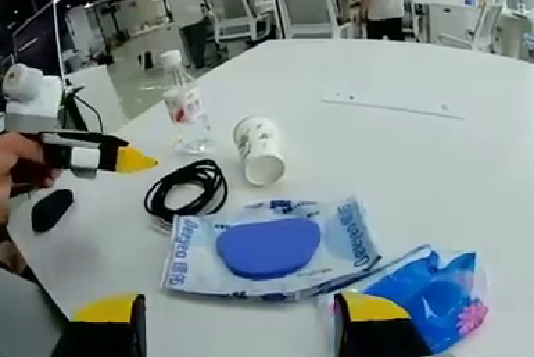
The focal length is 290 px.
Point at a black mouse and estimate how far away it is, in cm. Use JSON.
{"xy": [47, 211], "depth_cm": 43.1}
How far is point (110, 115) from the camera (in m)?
2.069
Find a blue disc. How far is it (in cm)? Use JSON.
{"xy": [261, 250], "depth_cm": 28.7}
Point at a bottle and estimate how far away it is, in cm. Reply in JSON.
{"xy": [183, 100], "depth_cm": 44.4}
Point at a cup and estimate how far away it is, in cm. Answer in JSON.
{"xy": [257, 136], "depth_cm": 37.8}
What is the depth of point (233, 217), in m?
0.344
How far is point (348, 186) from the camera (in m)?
0.346
